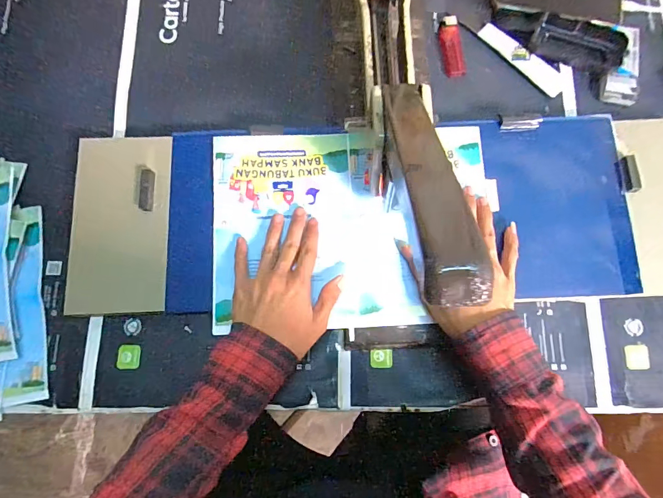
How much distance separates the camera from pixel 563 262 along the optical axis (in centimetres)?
41.8

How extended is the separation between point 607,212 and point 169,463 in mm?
492

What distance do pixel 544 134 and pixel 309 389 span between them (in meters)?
0.394

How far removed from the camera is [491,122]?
0.440 metres

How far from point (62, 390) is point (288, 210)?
0.317 meters

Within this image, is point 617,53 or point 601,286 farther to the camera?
point 617,53

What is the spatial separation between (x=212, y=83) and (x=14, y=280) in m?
0.322

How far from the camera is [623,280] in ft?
1.285

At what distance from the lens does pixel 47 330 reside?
1.433 ft

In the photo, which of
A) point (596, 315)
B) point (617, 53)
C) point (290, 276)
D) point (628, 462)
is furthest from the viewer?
point (628, 462)

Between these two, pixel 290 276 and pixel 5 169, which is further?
pixel 5 169

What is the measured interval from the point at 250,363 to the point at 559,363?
1.086 feet

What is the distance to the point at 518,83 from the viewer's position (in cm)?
47.8

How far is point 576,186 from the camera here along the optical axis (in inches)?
16.56

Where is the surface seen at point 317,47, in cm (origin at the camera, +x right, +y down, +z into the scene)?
(-1.7, -25.1, 48.1)

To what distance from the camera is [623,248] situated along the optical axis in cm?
40.0

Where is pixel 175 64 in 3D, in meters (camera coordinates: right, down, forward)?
(-0.202, -0.239, 0.510)

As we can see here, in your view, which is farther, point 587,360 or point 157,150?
point 157,150

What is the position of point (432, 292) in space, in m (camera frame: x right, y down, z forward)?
(0.042, 0.018, 0.156)

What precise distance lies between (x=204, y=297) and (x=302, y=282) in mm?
118

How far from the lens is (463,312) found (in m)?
0.347

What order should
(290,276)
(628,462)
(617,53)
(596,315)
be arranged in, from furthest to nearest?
(628,462)
(617,53)
(596,315)
(290,276)

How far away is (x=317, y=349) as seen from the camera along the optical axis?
0.423 meters
